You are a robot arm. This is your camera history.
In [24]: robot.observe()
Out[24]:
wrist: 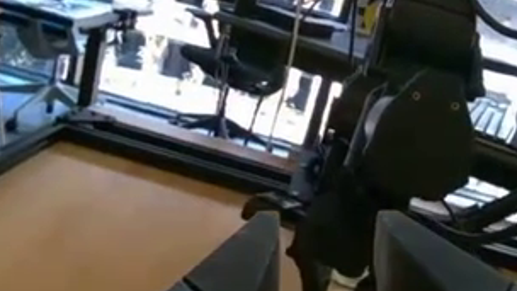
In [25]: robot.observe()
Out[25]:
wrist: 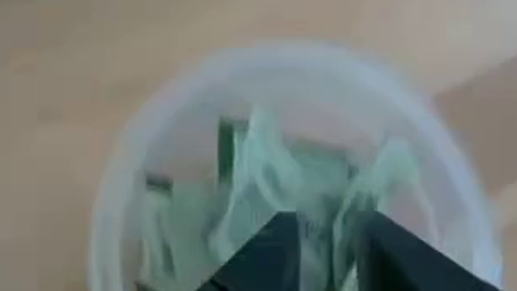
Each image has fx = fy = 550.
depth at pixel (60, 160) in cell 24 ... 0.7 m
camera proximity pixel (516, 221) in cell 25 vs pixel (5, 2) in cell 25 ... Pixel (5, 2) in cell 25
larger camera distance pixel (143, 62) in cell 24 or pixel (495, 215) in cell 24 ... Pixel (143, 62) in cell 24
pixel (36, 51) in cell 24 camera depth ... 2.8 m
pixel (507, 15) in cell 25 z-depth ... 0.3 m
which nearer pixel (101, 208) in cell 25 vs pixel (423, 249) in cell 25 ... Pixel (423, 249) in cell 25
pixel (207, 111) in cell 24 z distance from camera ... 3.4 m
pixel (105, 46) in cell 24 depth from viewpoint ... 2.3 m
